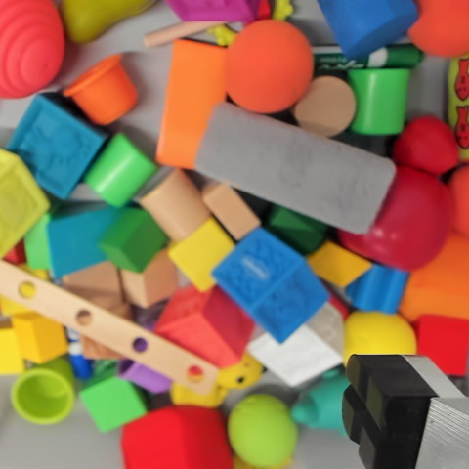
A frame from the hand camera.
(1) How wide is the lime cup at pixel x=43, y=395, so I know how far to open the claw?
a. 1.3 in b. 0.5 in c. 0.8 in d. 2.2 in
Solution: d
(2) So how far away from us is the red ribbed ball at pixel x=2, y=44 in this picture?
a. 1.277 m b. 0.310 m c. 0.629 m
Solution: b
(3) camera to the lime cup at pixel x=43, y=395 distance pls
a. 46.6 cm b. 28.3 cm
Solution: a
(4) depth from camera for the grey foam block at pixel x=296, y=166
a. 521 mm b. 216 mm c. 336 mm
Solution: c
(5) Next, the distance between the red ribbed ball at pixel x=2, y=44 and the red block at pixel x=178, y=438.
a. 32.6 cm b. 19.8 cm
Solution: a
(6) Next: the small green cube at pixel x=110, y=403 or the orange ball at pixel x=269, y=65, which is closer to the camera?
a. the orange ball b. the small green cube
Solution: a
